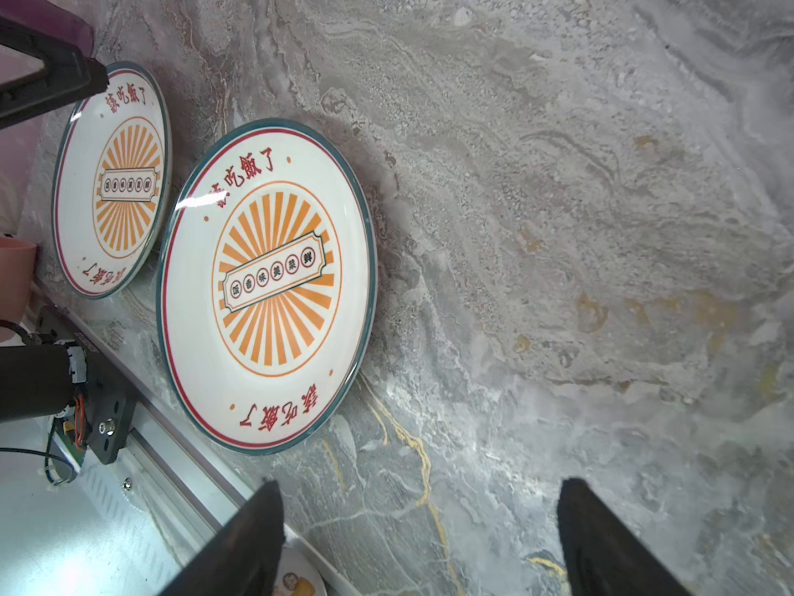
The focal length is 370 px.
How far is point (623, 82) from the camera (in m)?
0.171
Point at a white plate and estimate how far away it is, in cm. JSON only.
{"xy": [266, 288], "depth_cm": 25.9}
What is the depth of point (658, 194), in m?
0.162
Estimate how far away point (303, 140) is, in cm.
23.0
